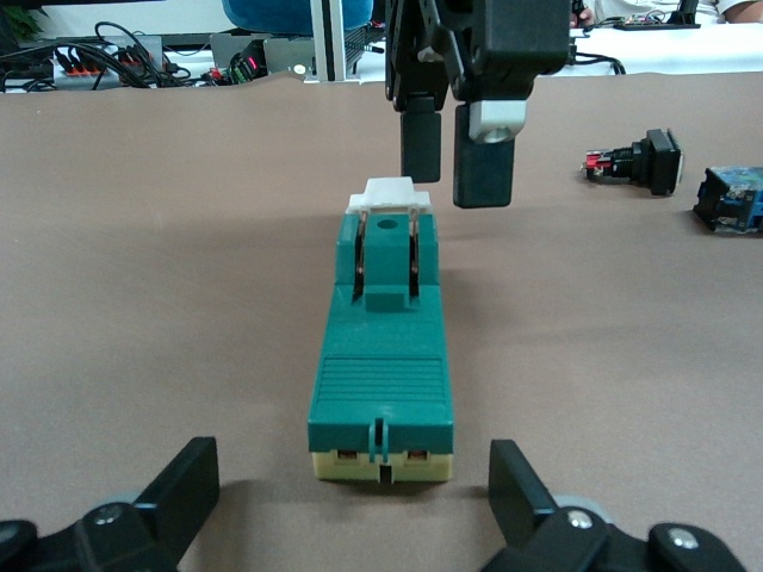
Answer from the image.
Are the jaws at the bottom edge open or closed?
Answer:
They are open, with a wide gap between them.
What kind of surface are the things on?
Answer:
A plain brown tabletop
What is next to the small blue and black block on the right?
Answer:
A black part with a red piece at one end is next to it.
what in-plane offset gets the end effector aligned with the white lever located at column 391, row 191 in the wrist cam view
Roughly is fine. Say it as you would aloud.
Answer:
right: one inch, up: four inches
